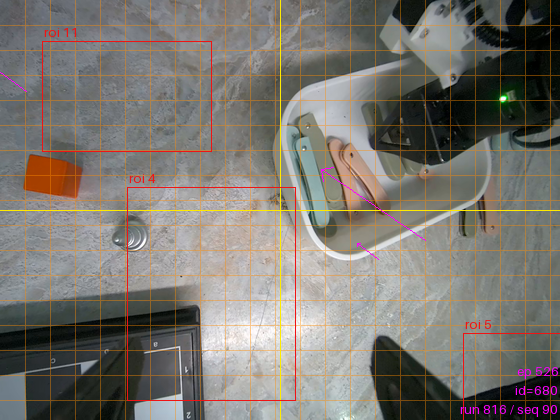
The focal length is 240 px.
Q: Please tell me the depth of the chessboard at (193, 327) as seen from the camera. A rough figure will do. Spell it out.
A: twenty-one centimetres
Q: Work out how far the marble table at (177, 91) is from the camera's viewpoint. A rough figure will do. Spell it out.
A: twenty-four centimetres
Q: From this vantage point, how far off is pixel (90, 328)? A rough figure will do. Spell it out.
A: twenty centimetres
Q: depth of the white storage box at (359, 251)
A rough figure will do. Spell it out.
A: twenty-four centimetres
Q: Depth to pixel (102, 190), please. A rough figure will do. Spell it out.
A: twenty-two centimetres
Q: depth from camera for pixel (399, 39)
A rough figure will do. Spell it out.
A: twenty-five centimetres
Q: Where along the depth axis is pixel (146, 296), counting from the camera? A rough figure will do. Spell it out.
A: twenty-three centimetres
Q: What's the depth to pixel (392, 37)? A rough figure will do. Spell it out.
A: twenty-five centimetres
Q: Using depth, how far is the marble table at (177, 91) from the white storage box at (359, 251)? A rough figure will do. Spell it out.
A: twenty-four centimetres
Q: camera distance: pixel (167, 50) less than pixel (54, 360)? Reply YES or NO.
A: NO
